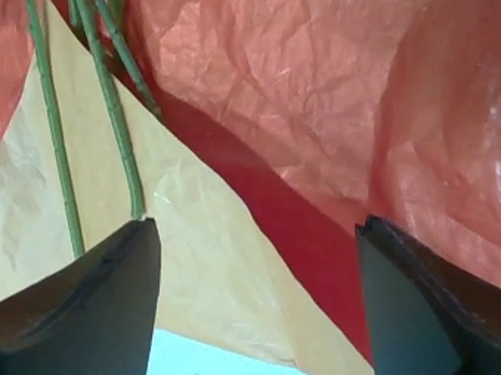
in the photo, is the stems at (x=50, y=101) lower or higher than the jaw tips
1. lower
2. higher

2

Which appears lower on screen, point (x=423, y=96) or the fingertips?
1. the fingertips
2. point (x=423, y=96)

1

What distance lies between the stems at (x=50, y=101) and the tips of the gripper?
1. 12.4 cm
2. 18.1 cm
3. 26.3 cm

2

